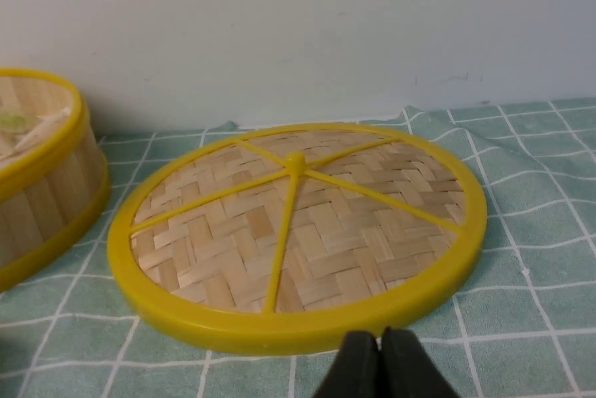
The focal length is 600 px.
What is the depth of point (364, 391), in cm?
9.1
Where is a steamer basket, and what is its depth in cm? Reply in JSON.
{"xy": [14, 203], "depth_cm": 37.5}
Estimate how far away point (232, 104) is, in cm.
55.5
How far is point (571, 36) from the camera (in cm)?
53.6
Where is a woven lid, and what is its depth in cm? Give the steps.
Position in the image: (297, 217)
Edge pixels: (126, 234), (467, 205)
Span in pixels = √((467 − 126)² + (234 − 205)²) = 342 px
Physical span ≈ 22.6 cm
Distance = focal length × physical span ÷ span in pixels = 600 × 22.6 ÷ 342 = 39.6 cm
